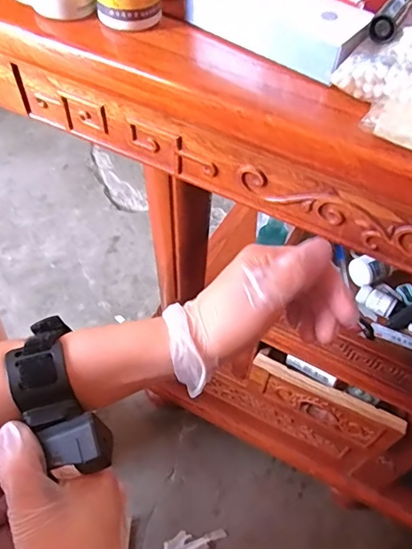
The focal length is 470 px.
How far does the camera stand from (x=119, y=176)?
1.39 m

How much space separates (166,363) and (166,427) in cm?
63.7

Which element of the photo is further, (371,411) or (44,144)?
(44,144)

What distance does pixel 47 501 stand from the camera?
10.68 inches

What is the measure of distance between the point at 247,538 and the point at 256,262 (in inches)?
25.74

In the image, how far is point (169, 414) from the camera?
0.92 m

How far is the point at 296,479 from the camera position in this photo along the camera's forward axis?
2.757 feet

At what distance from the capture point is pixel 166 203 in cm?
51.3

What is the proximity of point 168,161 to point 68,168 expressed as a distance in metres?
1.08

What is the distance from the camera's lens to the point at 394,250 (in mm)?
318

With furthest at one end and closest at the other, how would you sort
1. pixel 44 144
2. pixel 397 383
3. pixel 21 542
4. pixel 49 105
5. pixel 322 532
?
1. pixel 44 144
2. pixel 322 532
3. pixel 397 383
4. pixel 49 105
5. pixel 21 542

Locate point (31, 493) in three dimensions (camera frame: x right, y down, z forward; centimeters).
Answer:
(-10.0, 12.6, 26.7)

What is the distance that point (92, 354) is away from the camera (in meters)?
0.31

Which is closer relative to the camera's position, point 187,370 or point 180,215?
point 187,370

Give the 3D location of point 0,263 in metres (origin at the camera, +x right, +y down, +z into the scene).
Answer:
(-0.476, -0.024, 1.117)

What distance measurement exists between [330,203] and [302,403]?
36.9cm

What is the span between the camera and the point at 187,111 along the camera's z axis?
11.87 inches

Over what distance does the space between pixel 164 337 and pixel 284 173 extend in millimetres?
136

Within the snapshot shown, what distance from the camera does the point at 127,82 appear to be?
0.31 m

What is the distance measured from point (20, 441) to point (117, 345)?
80mm

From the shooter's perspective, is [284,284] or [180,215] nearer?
[284,284]

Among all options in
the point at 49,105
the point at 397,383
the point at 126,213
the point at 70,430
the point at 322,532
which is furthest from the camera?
the point at 126,213

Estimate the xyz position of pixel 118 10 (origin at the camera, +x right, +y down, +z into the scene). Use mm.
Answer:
(-55, -167, 312)
